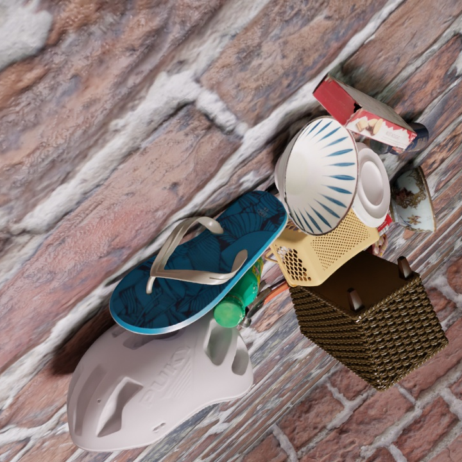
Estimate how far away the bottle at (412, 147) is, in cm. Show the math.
Endpoints: (376, 153), (427, 129)
Real size ≈ 10.8 cm
Apparent size = √((427 - 376)² + (153 - 129)²) = 56 px
Focal length ≈ 590 px
Distance = focal length × real size / apparent size = 590 × 10.8 / 56 = 113.8 cm
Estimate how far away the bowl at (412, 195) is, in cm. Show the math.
Endpoints: (408, 169), (420, 232)
Real size ≈ 15.1 cm
Apparent size = √((420 - 408)² + (232 - 169)²) = 64 px
Distance = focal length × real size / apparent size = 590 × 15.1 / 64 = 139.2 cm
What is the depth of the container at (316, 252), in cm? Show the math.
Endpoints: (281, 272), (357, 215)
Real size ≈ 17.8 cm
Apparent size = √((357 - 281)² + (272 - 215)²) = 95 px
Distance = focal length × real size / apparent size = 590 × 17.8 / 95 = 110.5 cm
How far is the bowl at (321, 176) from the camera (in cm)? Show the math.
Endpoints: (317, 118), (317, 235)
Real size ≈ 17.6 cm
Apparent size = 235 - 118 = 117 px
Distance = focal length × real size / apparent size = 590 × 17.6 / 117 = 88.8 cm
